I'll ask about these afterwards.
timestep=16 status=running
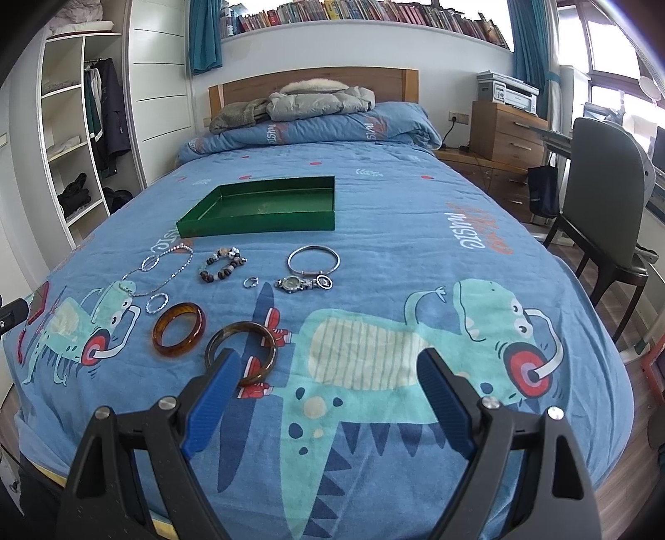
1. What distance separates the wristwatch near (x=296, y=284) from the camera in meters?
~0.310 meters
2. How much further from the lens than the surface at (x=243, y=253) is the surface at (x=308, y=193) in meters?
~0.197 meters
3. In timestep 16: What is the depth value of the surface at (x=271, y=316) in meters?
~0.272 meters
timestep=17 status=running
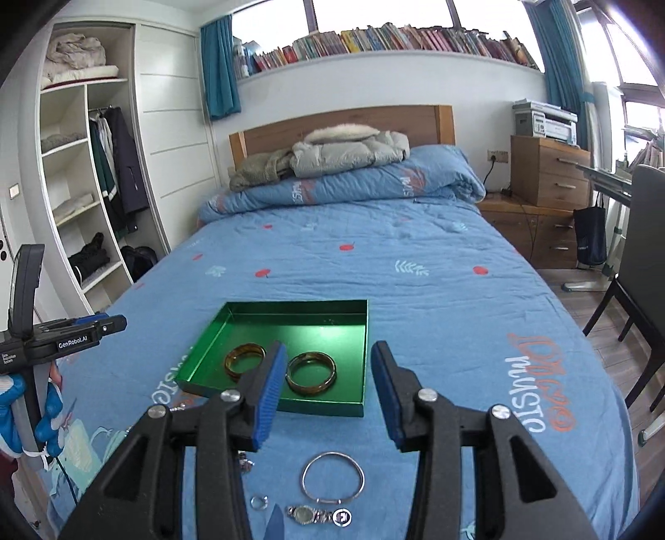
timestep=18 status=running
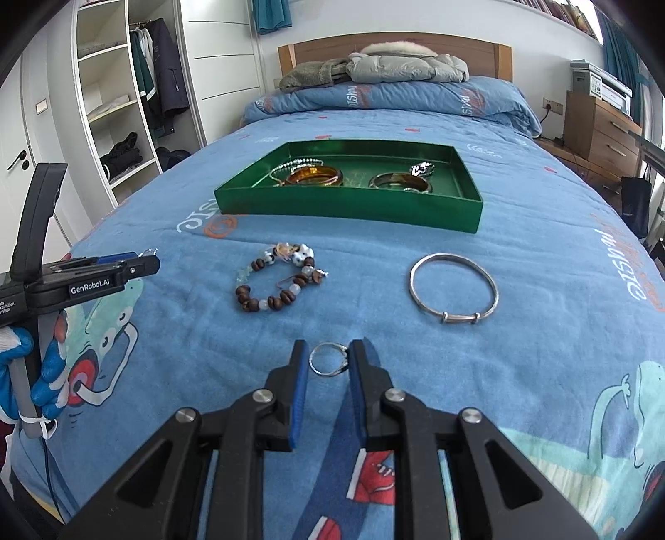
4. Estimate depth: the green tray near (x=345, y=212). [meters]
~0.248 meters
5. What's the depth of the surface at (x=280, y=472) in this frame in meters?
~0.100 meters
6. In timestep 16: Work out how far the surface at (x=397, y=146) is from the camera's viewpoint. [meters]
~1.153 meters
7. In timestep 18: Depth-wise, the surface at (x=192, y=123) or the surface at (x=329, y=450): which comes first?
the surface at (x=329, y=450)
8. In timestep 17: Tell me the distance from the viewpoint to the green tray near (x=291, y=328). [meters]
~0.463 meters
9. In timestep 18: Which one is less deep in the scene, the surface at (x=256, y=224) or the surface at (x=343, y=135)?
the surface at (x=256, y=224)
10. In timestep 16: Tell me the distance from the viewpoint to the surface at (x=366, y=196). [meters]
~0.551 meters
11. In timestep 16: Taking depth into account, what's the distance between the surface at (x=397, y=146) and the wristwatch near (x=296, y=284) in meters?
~1.158 meters
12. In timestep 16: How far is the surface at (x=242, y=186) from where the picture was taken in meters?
~0.582 meters
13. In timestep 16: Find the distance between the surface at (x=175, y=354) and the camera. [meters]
~0.238 meters
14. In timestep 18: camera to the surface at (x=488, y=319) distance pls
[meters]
~0.147 meters
